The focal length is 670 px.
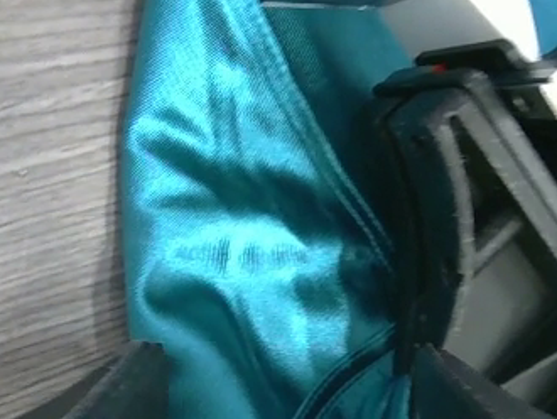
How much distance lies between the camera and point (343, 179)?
0.664 feet

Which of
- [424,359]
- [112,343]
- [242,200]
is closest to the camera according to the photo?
[424,359]

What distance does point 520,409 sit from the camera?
0.101m

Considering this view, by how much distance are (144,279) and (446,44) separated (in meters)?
0.100

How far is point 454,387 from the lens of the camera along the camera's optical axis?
0.372 ft

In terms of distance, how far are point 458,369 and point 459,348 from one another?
5.1 cm

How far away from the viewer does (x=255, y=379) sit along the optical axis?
0.183 m

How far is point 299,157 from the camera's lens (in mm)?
196

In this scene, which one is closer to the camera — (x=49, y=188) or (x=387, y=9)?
(x=49, y=188)

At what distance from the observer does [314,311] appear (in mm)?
196

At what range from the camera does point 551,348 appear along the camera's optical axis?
174 millimetres

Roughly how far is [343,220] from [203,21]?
70 mm

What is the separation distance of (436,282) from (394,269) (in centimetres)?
3.4

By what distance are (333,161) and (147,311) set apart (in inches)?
2.84

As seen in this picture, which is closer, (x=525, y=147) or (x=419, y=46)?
(x=525, y=147)

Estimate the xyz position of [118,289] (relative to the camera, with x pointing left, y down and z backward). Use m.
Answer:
(0.039, 0.020, -0.164)

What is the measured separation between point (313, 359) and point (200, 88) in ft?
0.273

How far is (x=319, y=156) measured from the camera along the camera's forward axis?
19.9cm

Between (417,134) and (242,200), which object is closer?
(417,134)

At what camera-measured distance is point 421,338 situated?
0.182 metres

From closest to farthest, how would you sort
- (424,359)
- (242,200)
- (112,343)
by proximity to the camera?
(424,359), (112,343), (242,200)

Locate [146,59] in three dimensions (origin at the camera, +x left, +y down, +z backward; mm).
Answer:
(32, -36, -168)

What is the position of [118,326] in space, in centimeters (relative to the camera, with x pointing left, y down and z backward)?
(3.9, 2.9, -16.3)
